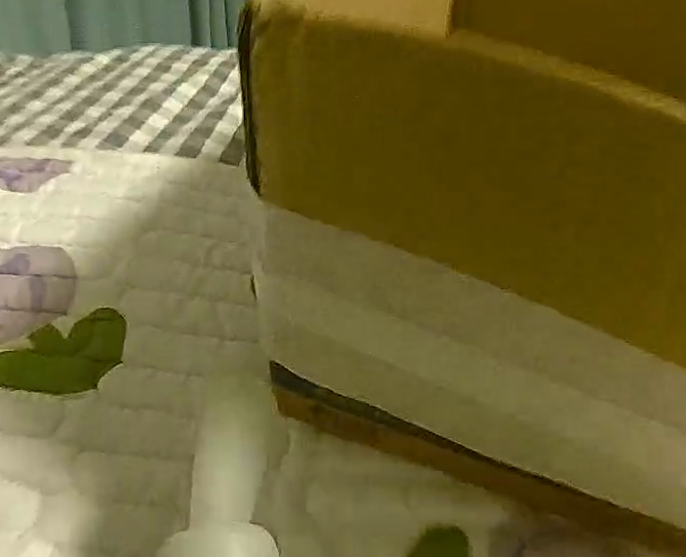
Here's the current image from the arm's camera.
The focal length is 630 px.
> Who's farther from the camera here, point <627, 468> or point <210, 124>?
point <210, 124>
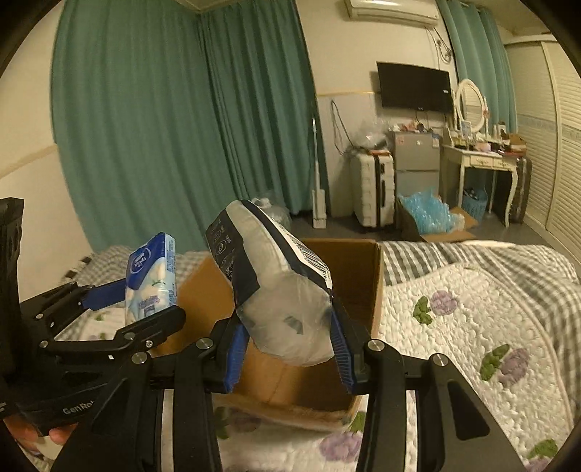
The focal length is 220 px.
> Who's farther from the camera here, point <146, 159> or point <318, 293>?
point <146, 159>
